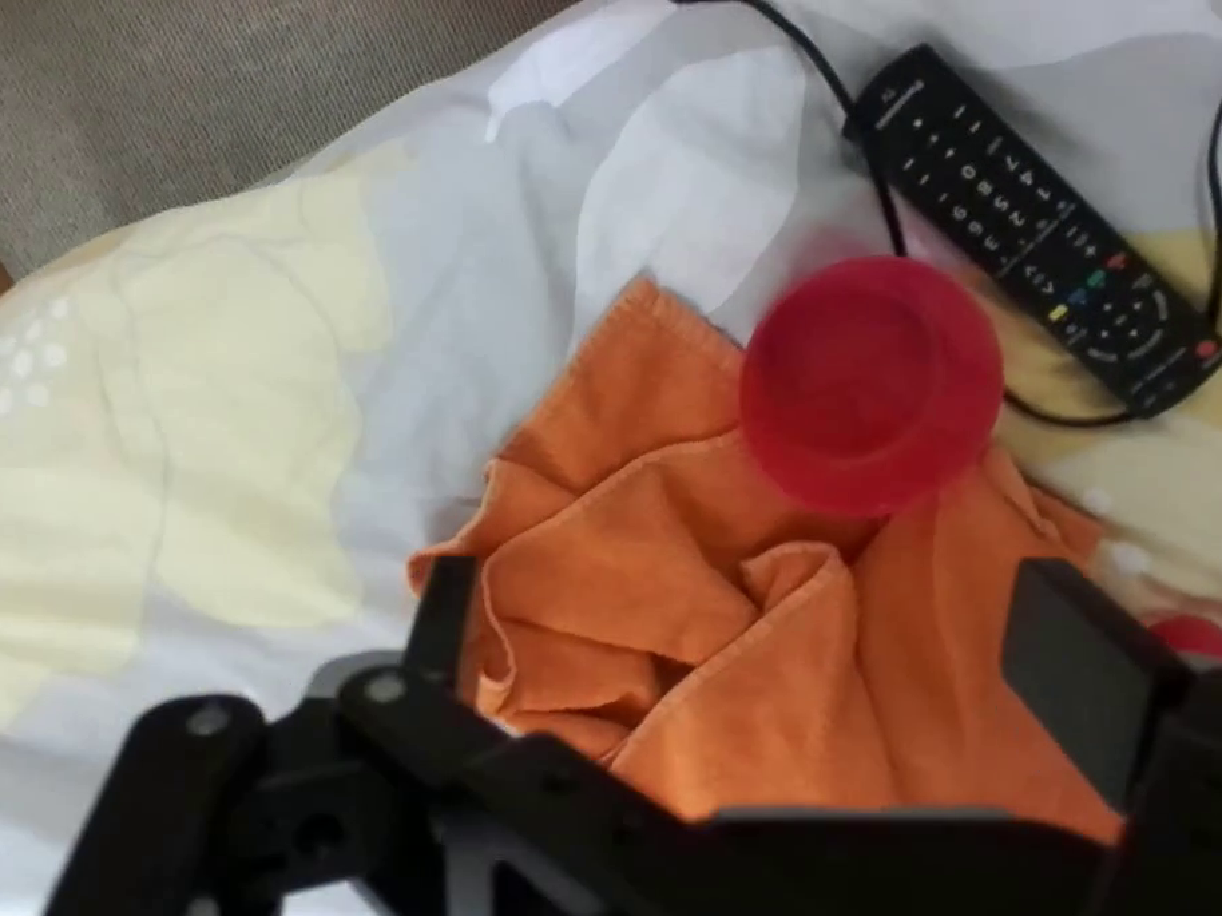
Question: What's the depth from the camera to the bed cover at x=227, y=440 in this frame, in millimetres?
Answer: 502 millimetres

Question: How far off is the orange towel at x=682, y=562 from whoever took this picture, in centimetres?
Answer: 49.5 centimetres

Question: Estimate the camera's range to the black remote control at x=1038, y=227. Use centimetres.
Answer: 44.4 centimetres

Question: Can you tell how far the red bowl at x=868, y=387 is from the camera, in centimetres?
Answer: 48.6 centimetres

